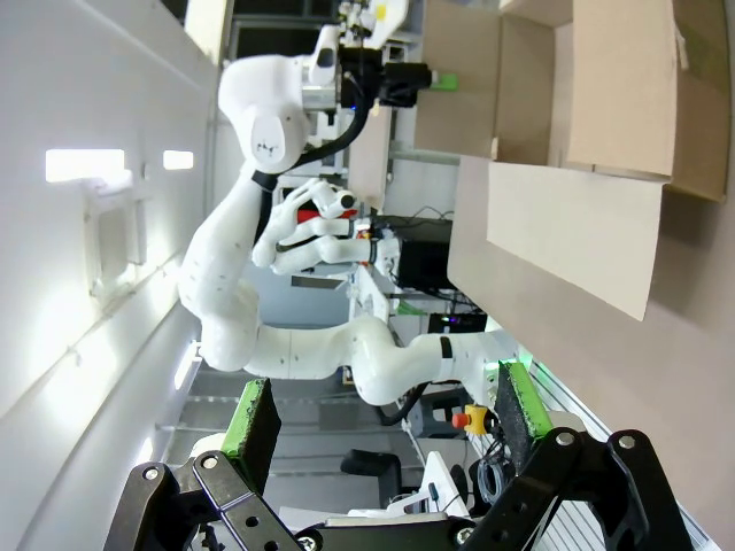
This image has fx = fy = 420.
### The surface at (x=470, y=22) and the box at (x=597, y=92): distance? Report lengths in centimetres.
about 29.2 centimetres

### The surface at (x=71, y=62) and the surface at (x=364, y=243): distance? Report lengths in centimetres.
about 202.4 centimetres

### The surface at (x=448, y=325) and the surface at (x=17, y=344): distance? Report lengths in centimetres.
about 217.7 centimetres

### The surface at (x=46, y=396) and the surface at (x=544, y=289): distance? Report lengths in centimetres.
about 235.6 centimetres

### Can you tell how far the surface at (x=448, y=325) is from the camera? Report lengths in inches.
about 82.6 inches

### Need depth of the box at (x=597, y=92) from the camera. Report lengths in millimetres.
about 332 millimetres

